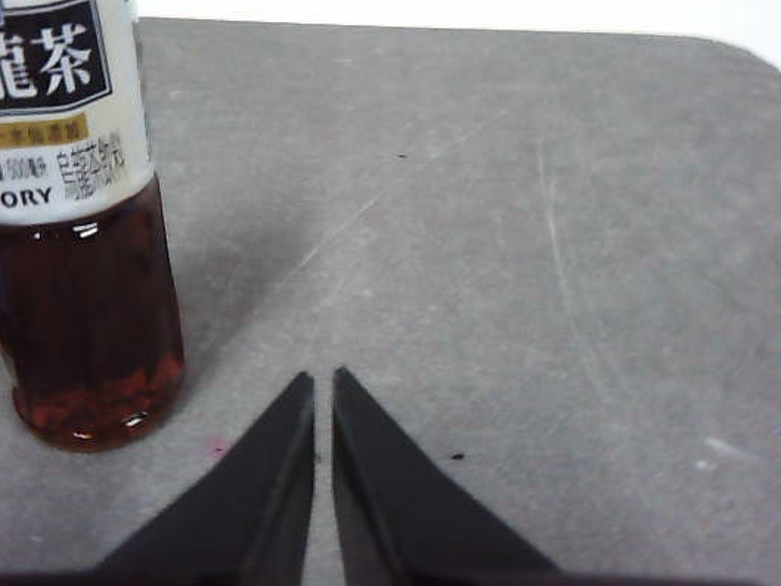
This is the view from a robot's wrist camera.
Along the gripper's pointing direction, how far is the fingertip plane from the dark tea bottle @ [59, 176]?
About 70 mm, forward only.
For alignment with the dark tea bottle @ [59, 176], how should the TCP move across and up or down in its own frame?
Shift 71 mm left and 21 mm up.
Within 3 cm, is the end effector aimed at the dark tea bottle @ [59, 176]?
no
